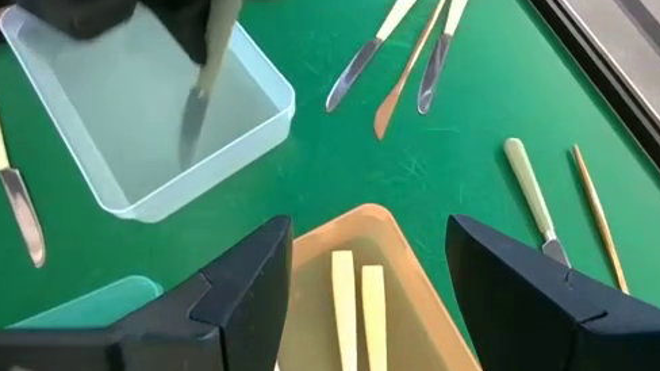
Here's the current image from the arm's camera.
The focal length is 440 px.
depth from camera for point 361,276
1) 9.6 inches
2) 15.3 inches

2

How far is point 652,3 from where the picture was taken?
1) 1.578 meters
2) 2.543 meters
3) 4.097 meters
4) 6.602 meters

1

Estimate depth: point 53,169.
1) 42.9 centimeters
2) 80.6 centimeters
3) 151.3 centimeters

1

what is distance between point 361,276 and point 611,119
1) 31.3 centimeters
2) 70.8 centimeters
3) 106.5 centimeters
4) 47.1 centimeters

1

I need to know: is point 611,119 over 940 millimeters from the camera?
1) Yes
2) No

2

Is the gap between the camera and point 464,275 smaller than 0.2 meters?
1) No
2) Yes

2

